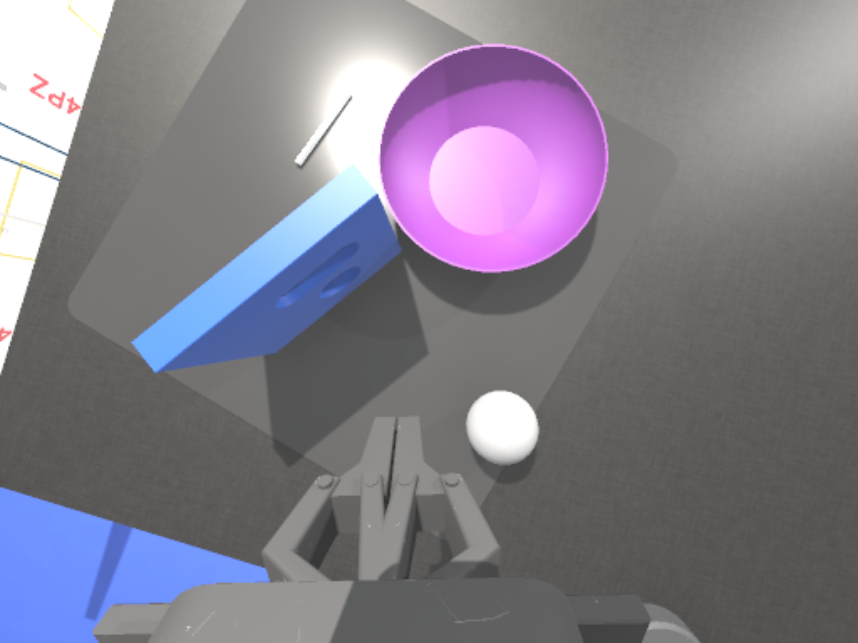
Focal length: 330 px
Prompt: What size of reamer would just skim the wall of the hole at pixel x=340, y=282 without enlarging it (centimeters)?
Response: 4

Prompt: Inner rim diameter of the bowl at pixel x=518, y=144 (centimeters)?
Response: 17

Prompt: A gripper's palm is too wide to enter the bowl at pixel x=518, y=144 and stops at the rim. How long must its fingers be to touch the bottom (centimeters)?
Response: 4

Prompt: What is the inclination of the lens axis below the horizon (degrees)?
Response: 89

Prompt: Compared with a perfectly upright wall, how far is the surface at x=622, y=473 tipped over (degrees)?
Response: 90

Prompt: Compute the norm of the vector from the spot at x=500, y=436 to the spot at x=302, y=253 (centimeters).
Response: 18

